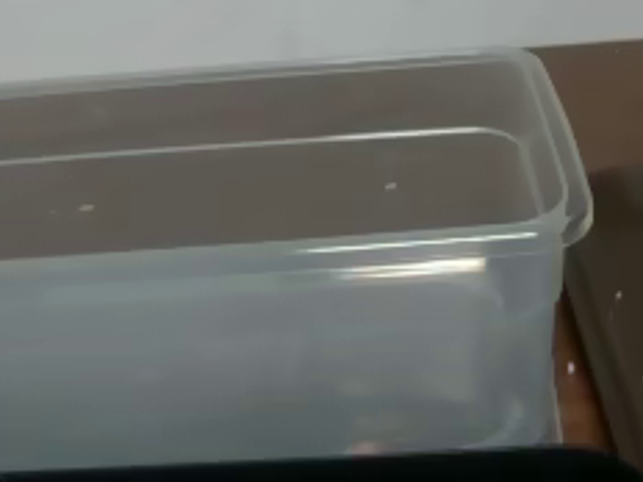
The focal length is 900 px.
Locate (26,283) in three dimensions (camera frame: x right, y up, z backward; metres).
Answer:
(-0.081, -0.012, -0.259)

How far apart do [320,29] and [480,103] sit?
0.886 feet

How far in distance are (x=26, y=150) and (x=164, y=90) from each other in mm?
64

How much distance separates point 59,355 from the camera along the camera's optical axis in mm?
277

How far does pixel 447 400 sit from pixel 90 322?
110mm

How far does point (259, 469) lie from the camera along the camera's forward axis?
0.265m

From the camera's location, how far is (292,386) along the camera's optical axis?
28.0 cm

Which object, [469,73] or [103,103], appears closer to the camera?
[469,73]

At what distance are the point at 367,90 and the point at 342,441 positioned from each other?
0.134 meters

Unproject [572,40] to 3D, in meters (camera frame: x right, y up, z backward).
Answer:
(0.168, 0.135, -0.585)

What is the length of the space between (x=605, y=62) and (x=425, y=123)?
0.264m

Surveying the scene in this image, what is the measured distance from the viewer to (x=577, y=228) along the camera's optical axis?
242 millimetres

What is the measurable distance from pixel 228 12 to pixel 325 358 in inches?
14.47

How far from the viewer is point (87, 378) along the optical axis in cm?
28.2

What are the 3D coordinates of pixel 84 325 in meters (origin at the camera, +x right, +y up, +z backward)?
(-0.068, -0.024, -0.269)

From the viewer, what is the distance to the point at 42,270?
0.842 feet

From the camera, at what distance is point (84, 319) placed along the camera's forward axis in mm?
267

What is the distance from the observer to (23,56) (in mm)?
607

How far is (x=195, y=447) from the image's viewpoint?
29.8 cm
